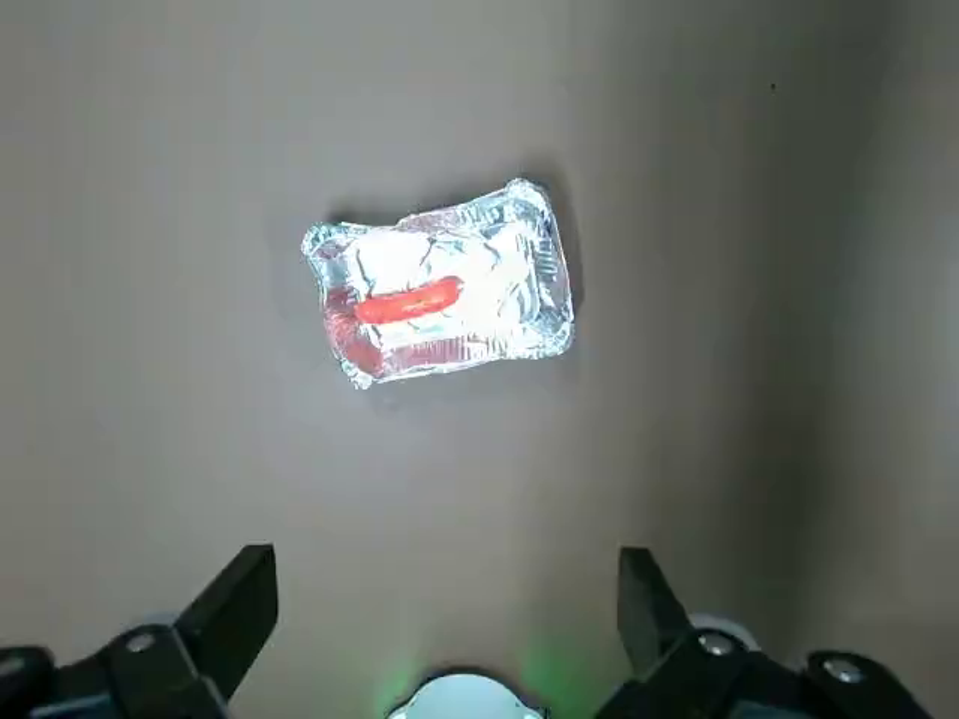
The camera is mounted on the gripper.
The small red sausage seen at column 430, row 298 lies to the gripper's left.
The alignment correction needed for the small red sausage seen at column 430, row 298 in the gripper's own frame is 0.048 metres left and 0.065 metres up.
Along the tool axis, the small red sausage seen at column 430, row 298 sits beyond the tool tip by 0.410 metres.
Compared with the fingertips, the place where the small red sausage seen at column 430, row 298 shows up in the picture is higher.
